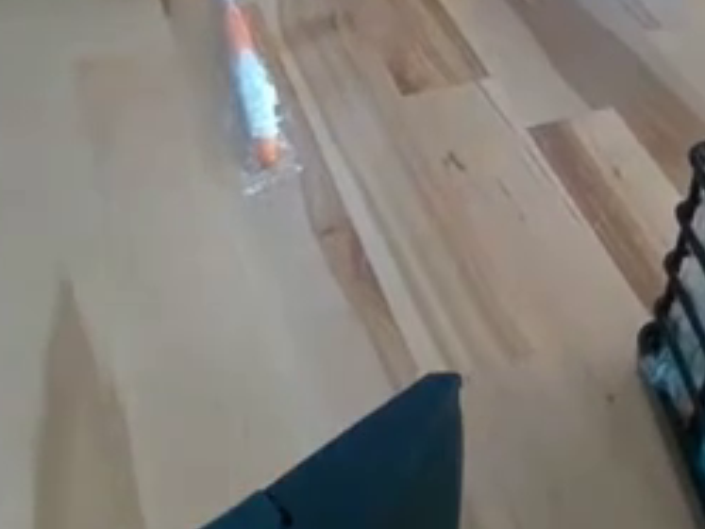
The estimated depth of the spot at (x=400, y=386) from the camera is 318 millimetres.
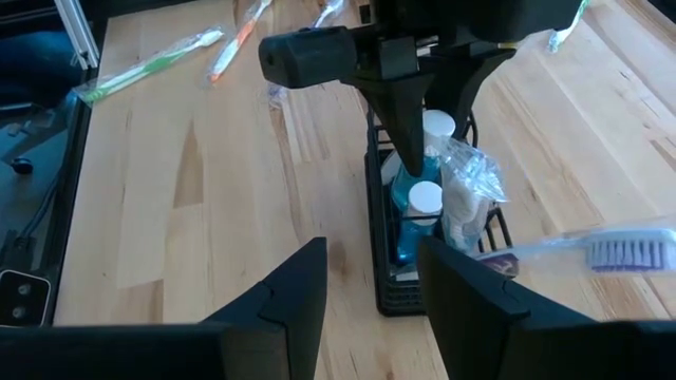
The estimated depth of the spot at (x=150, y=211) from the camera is 335 millimetres.
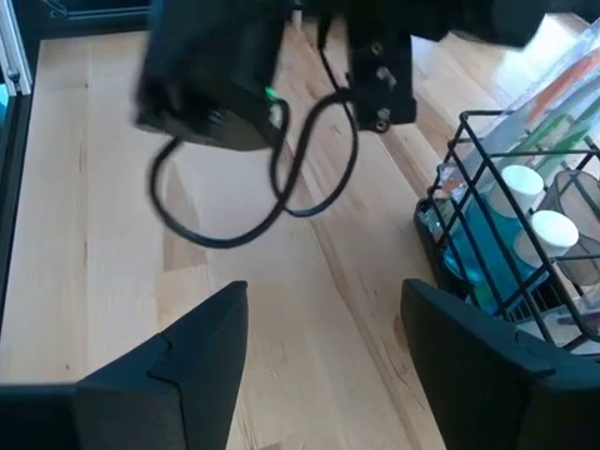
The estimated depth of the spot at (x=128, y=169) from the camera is 340 millimetres.
